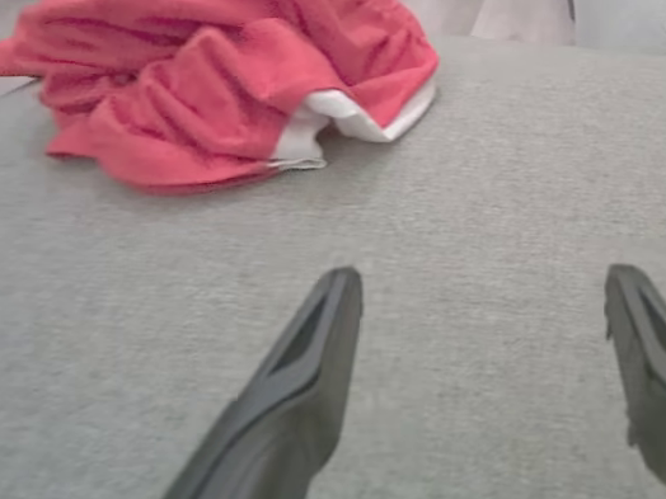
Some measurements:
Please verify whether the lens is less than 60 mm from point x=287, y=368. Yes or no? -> no
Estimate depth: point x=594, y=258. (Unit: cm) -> 21.5 cm
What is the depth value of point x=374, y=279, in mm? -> 219 mm
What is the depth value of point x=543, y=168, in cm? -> 26.4 cm
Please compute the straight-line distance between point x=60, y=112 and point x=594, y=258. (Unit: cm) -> 24.1 cm
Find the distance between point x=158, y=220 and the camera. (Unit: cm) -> 26.0 cm
